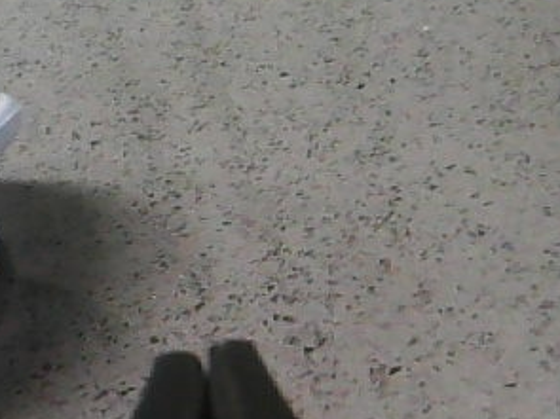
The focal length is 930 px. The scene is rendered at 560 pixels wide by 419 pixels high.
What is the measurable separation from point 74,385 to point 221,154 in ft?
0.31

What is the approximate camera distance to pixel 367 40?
339mm

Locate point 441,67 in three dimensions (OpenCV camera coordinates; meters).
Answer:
(0.054, -0.048, 0.316)

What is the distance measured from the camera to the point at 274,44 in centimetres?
35.2

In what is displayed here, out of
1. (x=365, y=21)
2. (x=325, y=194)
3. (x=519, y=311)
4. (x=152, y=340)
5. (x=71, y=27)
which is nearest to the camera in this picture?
(x=519, y=311)

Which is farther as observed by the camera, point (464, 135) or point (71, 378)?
point (464, 135)

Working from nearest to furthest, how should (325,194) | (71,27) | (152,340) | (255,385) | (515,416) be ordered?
(255,385), (515,416), (152,340), (325,194), (71,27)

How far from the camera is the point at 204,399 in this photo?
9.9 cm

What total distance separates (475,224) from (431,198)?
0.02 meters

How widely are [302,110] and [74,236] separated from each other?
88 millimetres

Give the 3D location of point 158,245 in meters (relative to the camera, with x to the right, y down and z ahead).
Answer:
(-0.038, 0.011, 0.287)

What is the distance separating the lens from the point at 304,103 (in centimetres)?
32.1

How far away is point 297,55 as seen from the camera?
13.52 inches

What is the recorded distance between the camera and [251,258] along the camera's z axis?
10.76 inches

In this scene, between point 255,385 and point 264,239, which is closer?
point 255,385

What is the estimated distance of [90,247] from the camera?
29.4cm

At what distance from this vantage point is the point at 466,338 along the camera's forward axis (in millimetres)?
236

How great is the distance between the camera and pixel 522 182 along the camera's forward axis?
269 mm

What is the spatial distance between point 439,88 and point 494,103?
2.0cm

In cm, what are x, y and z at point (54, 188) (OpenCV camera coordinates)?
(-7.9, -0.7, 32.1)

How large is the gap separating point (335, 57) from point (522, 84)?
0.227ft

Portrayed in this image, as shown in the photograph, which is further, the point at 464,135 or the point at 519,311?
the point at 464,135
